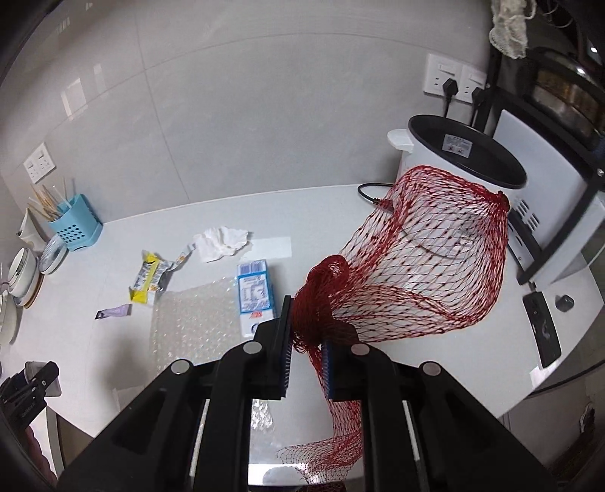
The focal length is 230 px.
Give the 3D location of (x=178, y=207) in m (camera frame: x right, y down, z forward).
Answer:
(-0.319, -0.098, 0.506)

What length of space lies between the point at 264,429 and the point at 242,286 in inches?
7.84

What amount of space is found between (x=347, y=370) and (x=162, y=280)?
1.331 feet

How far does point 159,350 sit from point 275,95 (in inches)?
18.61

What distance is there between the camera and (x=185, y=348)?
0.980 ft

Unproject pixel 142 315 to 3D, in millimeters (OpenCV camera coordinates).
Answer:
(-300, 123, 332)

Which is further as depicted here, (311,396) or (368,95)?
(368,95)

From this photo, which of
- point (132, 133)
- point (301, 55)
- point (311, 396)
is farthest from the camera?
point (132, 133)

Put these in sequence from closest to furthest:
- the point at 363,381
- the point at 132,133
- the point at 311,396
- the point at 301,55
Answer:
the point at 363,381, the point at 311,396, the point at 301,55, the point at 132,133

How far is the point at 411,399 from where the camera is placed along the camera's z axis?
6.1cm

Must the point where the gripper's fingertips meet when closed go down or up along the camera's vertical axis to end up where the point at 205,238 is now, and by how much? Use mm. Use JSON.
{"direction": "up", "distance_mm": 54}

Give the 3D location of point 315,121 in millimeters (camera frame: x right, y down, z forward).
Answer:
(14, -238, 396)

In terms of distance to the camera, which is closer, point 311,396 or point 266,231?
point 311,396

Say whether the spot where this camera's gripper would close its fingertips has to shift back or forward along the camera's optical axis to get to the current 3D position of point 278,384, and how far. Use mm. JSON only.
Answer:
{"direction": "back", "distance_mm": 65}

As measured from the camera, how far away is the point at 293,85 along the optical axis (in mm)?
335

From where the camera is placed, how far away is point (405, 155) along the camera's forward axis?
34.4 centimetres

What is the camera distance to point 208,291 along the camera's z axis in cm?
36.2

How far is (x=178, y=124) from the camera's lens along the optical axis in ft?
1.16

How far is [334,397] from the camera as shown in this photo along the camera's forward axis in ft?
0.21

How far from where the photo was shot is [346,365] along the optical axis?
7.2cm

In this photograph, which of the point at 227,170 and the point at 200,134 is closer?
the point at 200,134

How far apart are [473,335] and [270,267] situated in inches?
14.49

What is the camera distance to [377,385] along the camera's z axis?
57 millimetres

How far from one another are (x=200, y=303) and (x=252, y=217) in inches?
8.19

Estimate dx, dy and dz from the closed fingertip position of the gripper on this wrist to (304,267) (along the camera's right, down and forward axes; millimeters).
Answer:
(-7, -3, 262)

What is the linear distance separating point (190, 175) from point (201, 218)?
0.333ft

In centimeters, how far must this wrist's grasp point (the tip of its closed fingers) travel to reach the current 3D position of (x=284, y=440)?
23.4
